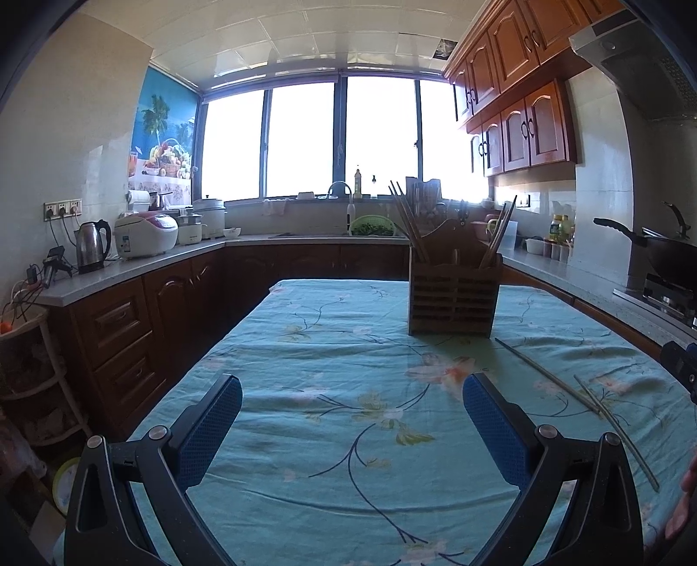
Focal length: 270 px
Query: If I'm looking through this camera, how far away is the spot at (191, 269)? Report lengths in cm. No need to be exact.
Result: 115 cm
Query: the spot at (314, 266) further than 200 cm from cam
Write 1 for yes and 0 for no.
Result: 0
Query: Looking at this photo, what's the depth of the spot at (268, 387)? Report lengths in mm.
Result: 279 mm
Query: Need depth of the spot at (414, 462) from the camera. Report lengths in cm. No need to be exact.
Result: 18 cm
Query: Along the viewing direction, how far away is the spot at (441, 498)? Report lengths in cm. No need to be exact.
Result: 15 cm
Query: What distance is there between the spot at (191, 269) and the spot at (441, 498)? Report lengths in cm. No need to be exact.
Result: 136 cm
